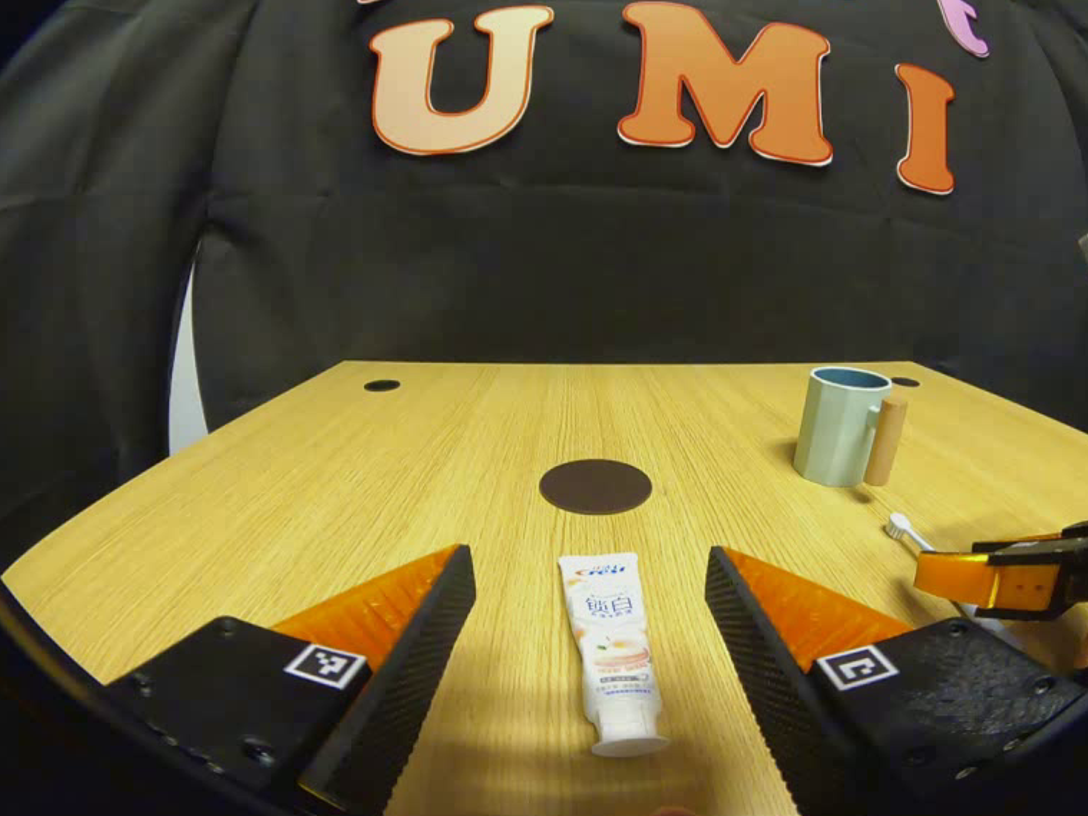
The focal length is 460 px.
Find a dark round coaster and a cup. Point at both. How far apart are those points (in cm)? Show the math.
Dark round coaster: at (594, 486), depth ≈ 39.3 cm
Cup: at (842, 423), depth ≈ 36.6 cm
Offset across the image ≈ 23.3 cm
Depth offset = 39.3 - 36.6 = 2.7 cm
Total distance = √(offset across the image² + depth offset²) = √(23.3² + 2.7²) = 23.5 cm
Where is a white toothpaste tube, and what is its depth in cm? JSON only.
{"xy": [611, 651], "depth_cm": 19.3}
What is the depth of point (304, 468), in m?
0.38
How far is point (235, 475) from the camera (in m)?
0.34
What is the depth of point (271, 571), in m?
0.23
